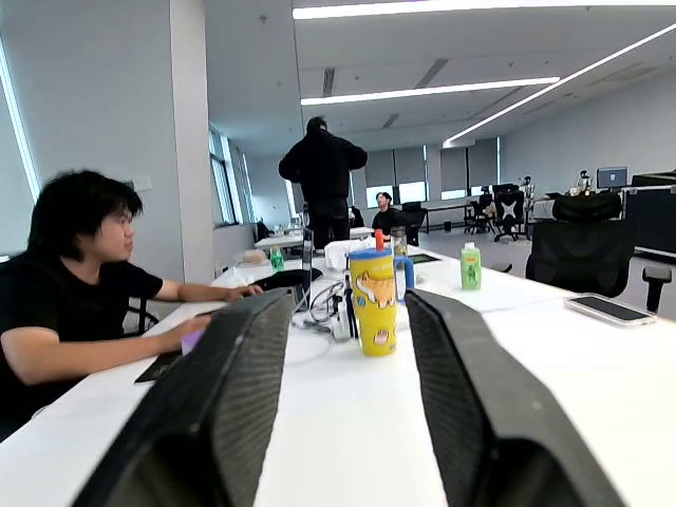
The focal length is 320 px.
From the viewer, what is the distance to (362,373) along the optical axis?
0.561 meters

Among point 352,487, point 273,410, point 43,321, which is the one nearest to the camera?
point 273,410

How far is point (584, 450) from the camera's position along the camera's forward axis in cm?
4.4

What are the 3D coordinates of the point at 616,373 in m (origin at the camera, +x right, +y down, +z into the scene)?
(0.401, 0.144, 0.471)

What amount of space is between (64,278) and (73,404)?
0.435m

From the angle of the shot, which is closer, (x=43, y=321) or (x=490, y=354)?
(x=490, y=354)

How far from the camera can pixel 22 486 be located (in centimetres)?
37.9

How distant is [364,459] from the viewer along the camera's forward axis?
1.218ft

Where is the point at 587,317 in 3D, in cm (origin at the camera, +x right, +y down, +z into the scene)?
(51.0, 8.7, 67.3)

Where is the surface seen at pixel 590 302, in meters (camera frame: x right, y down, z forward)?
(0.554, 0.060, 0.722)

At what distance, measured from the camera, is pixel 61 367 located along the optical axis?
0.666 m

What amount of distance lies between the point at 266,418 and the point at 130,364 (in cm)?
80.4

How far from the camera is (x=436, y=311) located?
74 millimetres

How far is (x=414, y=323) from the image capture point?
8.7 centimetres

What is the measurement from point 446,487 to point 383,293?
0.523 m

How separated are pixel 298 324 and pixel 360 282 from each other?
31.9cm

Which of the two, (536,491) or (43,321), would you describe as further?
(43,321)

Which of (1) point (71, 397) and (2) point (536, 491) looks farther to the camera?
(1) point (71, 397)

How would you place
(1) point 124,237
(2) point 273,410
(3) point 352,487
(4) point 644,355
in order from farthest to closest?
(1) point 124,237, (4) point 644,355, (3) point 352,487, (2) point 273,410

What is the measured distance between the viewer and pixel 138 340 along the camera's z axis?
0.742 m

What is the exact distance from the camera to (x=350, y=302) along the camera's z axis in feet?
2.099

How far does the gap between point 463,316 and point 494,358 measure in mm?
14

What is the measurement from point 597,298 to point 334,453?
2.320ft
